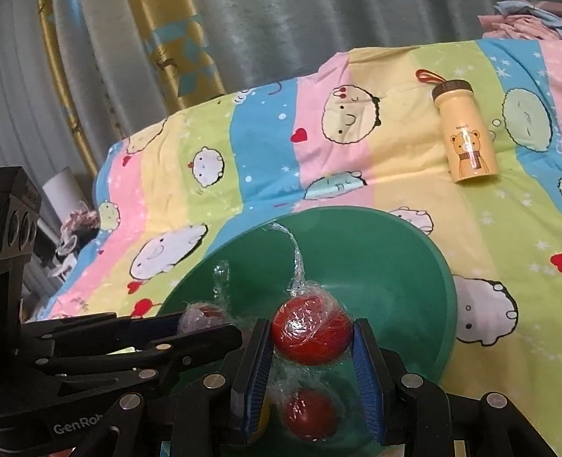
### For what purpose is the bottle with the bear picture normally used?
Holding a drink

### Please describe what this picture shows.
A black gripper is positioned around a red, round item wrapped in clear plastic in front of a green bowl, with a colourful striped cartoon-print fabric and an orange bottle behind it.

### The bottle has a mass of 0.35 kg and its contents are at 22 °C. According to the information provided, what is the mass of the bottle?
0.35 kg

### Please report the distance between the lens and point <490, 363>. Use inches. Digits only.
5.5

### whats closer to the camera point <168, 182> or point <419, 146>
point <419, 146>

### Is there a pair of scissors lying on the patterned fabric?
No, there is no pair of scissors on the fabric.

### At what distance from the camera does the wrapped red fruit seen at <312, 330> appear (inches)? Digits only.
4.2

